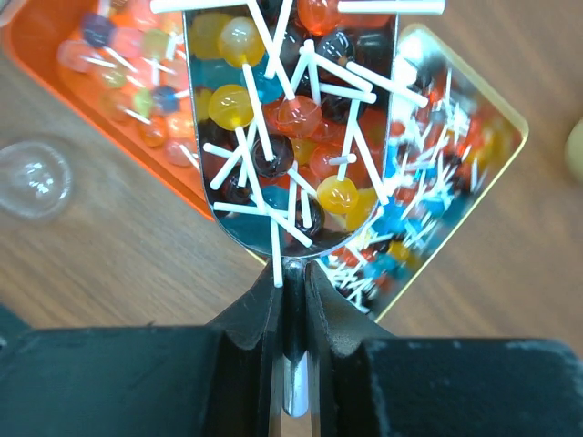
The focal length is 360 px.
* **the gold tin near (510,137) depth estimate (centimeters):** 26.2
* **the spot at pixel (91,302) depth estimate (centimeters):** 28.9
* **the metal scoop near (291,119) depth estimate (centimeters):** 11.4
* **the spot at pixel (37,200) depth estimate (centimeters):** 27.6
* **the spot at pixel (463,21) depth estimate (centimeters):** 28.6
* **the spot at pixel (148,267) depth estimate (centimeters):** 28.9
